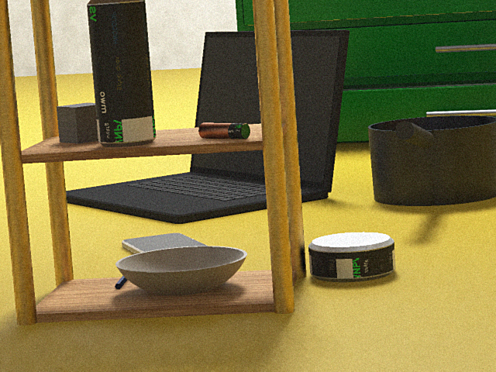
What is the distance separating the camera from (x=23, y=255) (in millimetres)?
1355

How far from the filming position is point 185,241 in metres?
1.69

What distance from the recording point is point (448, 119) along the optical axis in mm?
2010

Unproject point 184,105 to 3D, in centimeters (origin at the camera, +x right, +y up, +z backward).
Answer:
(-15.3, 19.4, -361.6)

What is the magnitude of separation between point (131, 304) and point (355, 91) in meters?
1.17

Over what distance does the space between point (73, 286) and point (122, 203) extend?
1.695ft

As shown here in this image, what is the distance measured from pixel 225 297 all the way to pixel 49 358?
0.21 meters

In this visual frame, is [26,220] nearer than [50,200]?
Yes

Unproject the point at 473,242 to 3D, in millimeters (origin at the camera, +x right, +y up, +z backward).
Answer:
(243, -60, -1609)

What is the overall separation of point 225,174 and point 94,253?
0.52 meters

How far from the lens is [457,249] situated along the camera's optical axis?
1577 mm

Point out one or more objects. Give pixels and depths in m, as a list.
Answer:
- can (122, 72): 1.341 m
- bowl (182, 262): 1.482 m

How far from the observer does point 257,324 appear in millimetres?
1303

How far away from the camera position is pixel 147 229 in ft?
6.04

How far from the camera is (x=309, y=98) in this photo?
2034 mm

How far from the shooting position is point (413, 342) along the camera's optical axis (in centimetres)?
120.1

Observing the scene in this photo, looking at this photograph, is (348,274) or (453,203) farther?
(453,203)

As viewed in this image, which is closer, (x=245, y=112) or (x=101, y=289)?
(x=101, y=289)
